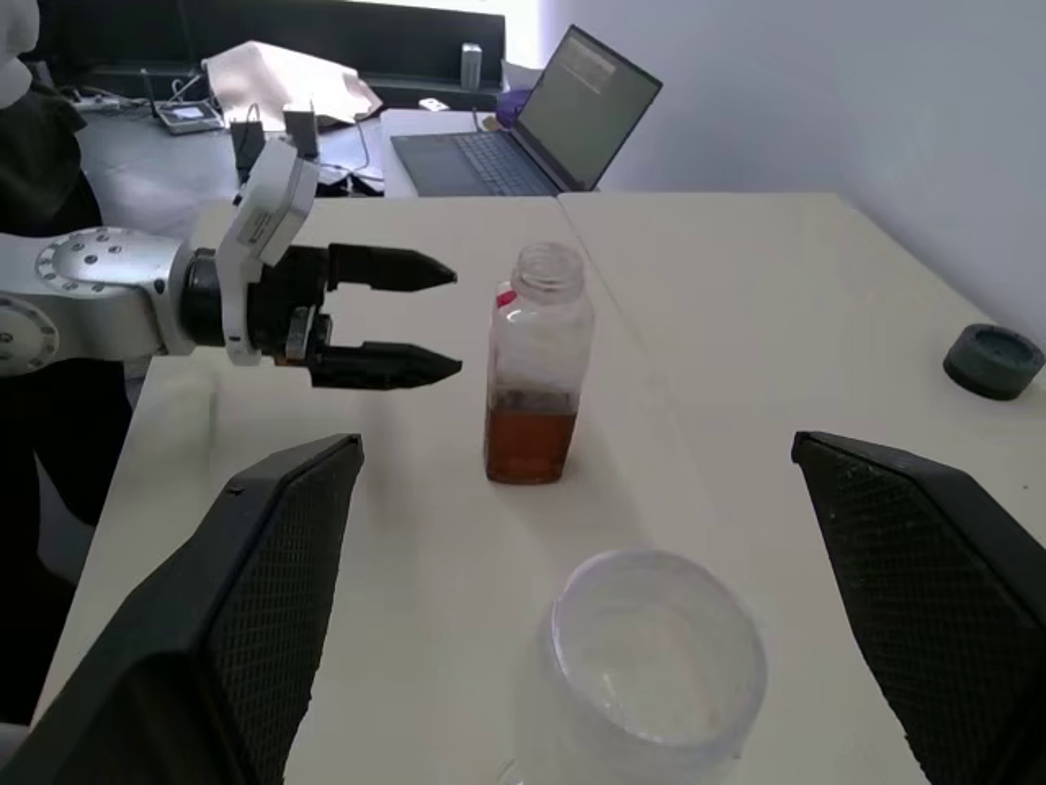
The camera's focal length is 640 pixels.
Is the breadth of the bottle near (543, 322) smaller than 3 centimeters? (Y/N)
N.
Please tell me the depth of the bottle near (543, 322) as seen from the camera.
34 centimeters.
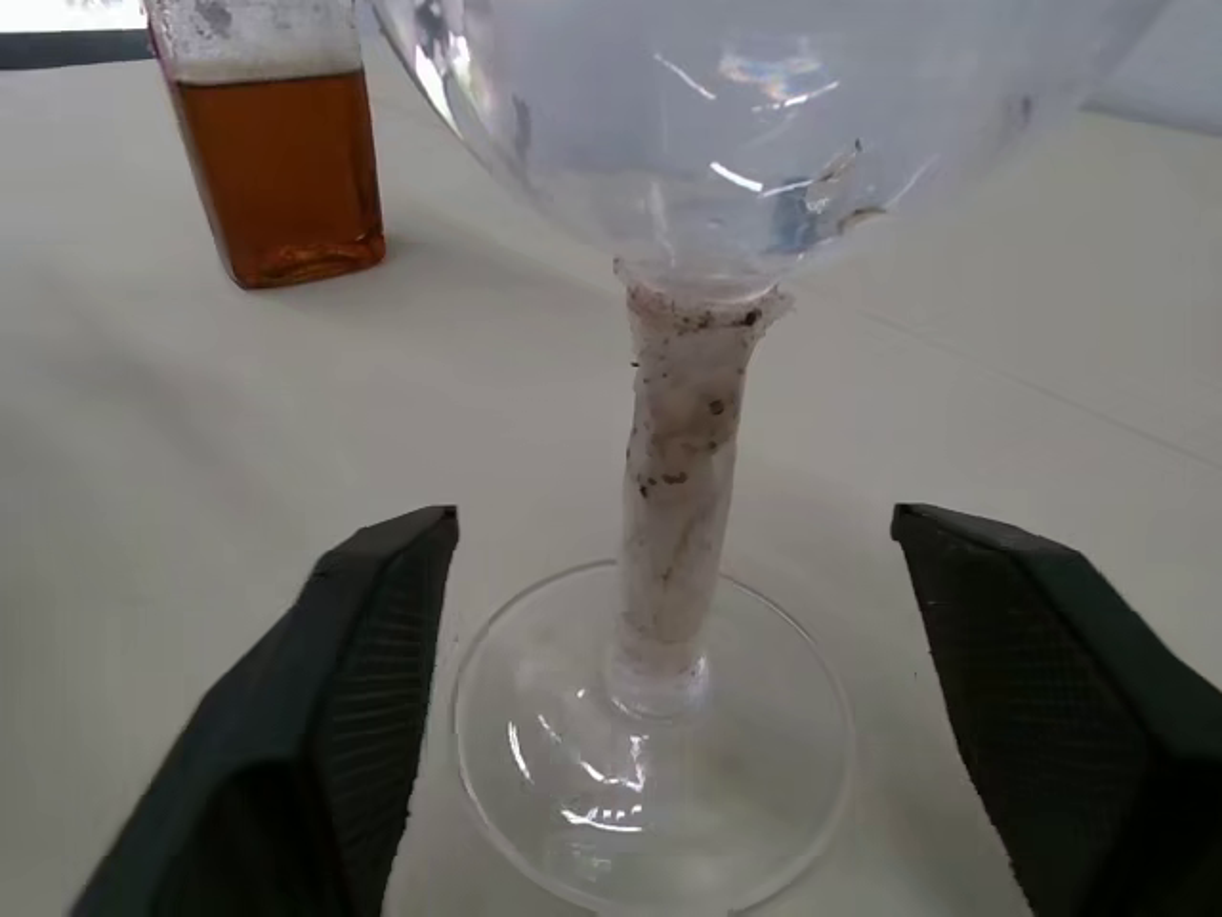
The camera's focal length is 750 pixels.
Is the breadth of the drink near (277, 148) smaller than 10 centimeters? (Y/N)
Y.
Please tell me the depth of the drink near (277, 148) as seen from the camera.
24 centimeters.
